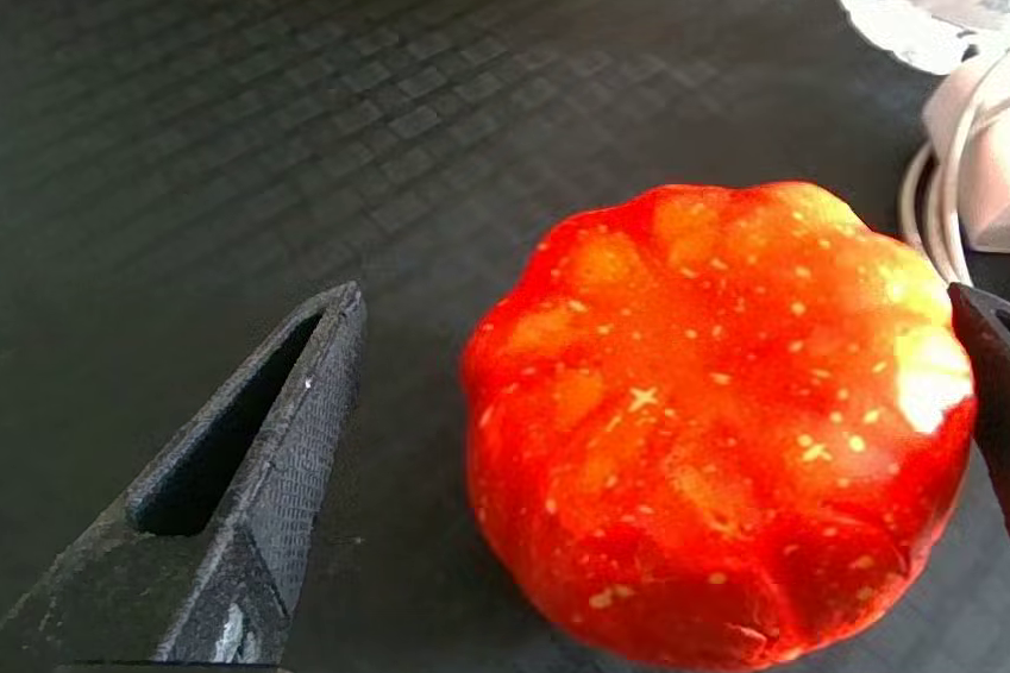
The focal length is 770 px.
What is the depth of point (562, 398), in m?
0.11
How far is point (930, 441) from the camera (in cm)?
9.6
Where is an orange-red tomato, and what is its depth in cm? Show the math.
Location: (717, 384)
Edges: (713, 188), (727, 670)
Size in pixels = √((727 - 713)² + (670 - 188)²) = 482 px
True size ≈ 7.0 cm
Depth = focal length · true size / size in pixels = 770 · 7.0 / 482 = 11.2 cm
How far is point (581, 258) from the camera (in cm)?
11.9
